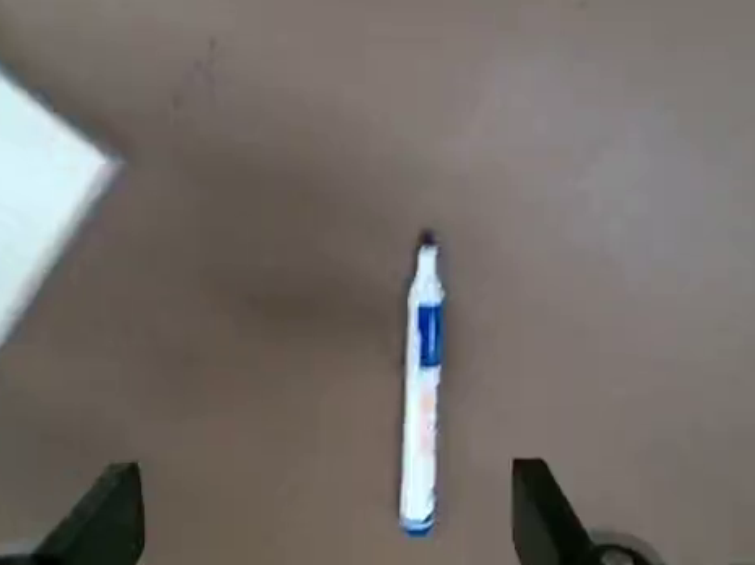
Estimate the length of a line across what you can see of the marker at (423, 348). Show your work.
Actual size ~ 13.4 cm
Endpoints: (416, 535), (428, 233)
Size in pixels = sqrt((428 - 416)**2 + (535 - 233)**2) = 302 px
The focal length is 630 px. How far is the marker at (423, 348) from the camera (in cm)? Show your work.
Distance from the camera = focal length * actual size / size in pixels = 630 * 13.4 / 302 = 28.0 cm
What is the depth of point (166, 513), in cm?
30.3
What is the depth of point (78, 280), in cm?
29.1
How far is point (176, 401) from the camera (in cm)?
29.4
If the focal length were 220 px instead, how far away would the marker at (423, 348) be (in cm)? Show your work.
Distance from the camera = focal length * actual size / size in pixels = 220 * 13.4 / 302 = 9.8 cm
